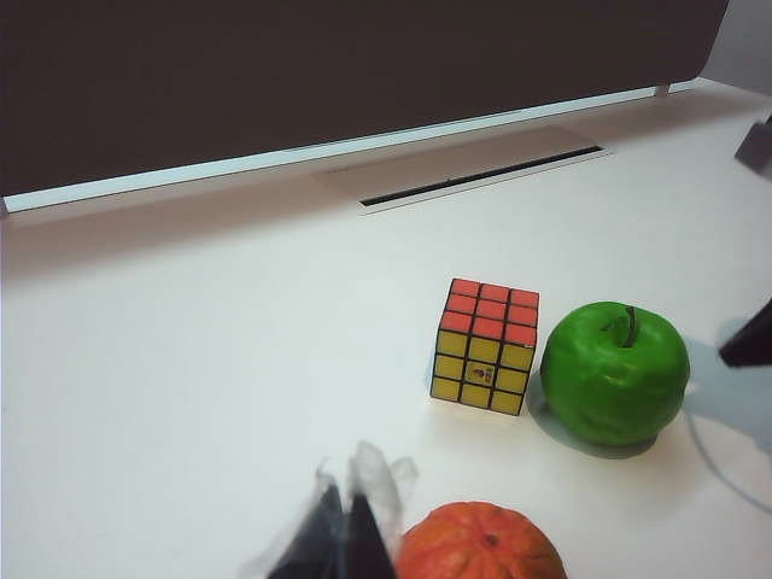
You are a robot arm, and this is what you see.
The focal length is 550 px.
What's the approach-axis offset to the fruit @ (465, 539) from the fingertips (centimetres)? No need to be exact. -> 7 centimetres along the approach axis.
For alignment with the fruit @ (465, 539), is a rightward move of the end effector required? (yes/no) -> yes
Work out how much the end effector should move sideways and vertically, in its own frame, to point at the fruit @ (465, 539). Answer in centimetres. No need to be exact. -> Go 3 centimetres right and 10 centimetres down.
